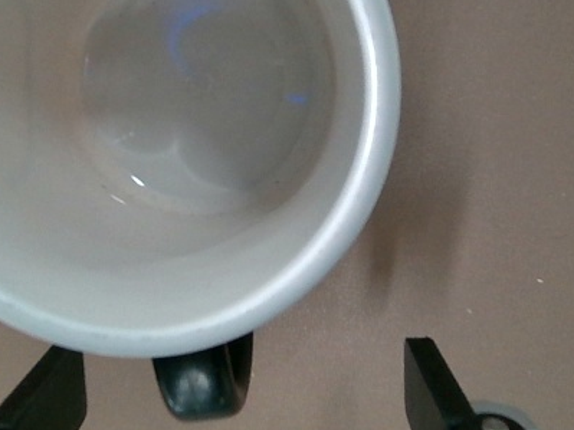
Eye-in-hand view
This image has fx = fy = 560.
Report the horizontal and vertical correction that brings the gripper in line with the cup.
A. 4 centimeters left; 8 centimeters down
B. 4 centimeters left; 8 centimeters up
C. 4 centimeters right; 8 centimeters up
D. 4 centimeters right; 8 centimeters down
B. 4 centimeters left; 8 centimeters up
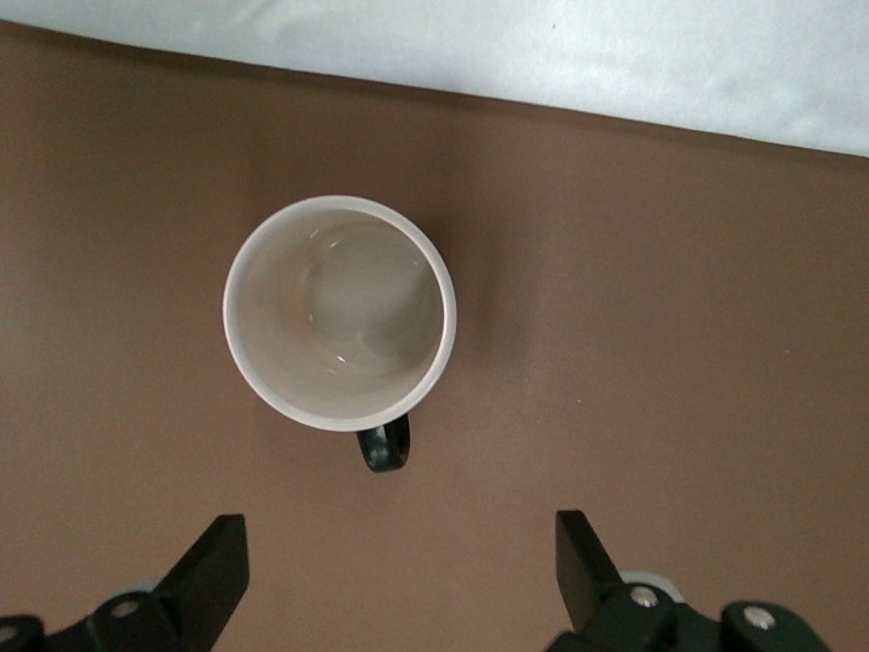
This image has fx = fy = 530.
Report the horizontal and vertical correction that brings the gripper in line with the cup.
A. 4 centimeters left; 6 centimeters up
B. 4 centimeters left; 6 centimeters down
C. 4 centimeters right; 6 centimeters up
D. 4 centimeters right; 6 centimeters down
A. 4 centimeters left; 6 centimeters up
